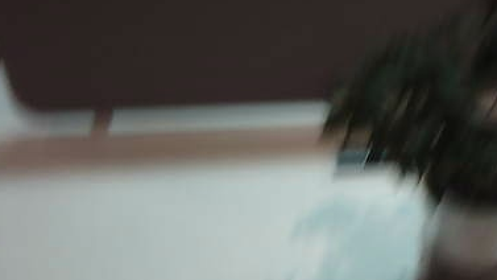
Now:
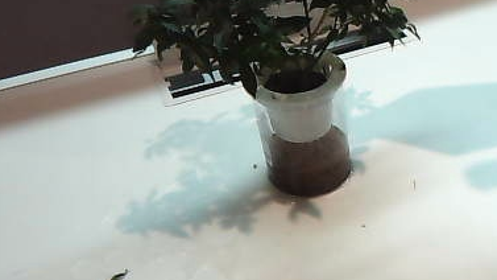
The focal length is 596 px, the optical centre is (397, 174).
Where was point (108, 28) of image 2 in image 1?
[291, 88]
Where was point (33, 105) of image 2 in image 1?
[201, 148]
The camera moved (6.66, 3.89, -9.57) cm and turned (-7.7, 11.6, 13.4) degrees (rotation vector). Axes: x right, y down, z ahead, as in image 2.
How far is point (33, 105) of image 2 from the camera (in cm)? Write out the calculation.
In image 1: (201, 148)
Lens distortion: small
Without the rotation = (201, 148) rotated by (7.7, -11.6, -13.4) degrees = (43, 127)
Shift in y = 127 - 105 = 22 px
Pixels from centre = 127 - 174 = -47 px
Depth = (focal length * move down - pixels from centre * move ahead) / shift = (596 * 3.89 - (-47) * (-9.57)) / 22 = (2318.44 - 449.79) / 22 = 1868.65 / 22 = 84.9 cm
